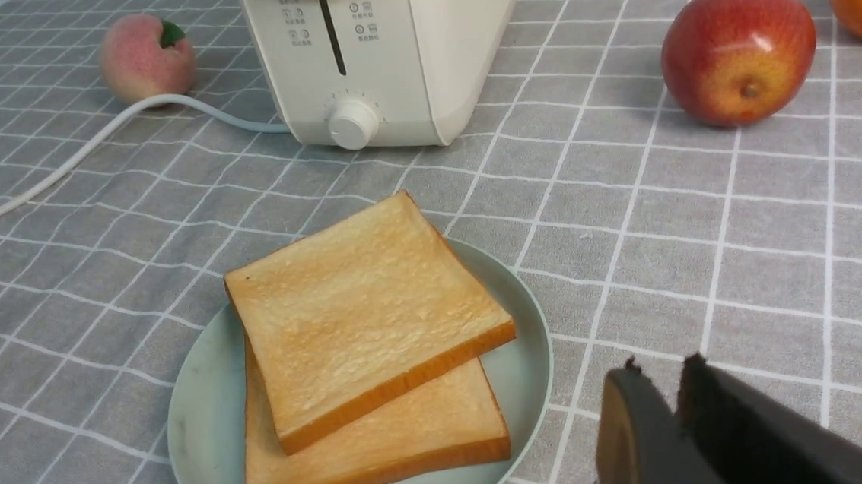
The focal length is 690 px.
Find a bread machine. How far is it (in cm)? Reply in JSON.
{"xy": [376, 35], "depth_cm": 40.5}
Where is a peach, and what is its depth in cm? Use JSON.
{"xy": [147, 55], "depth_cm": 57.6}
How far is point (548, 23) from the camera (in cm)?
56.5
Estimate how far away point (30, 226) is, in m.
0.532
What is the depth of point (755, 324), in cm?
32.1
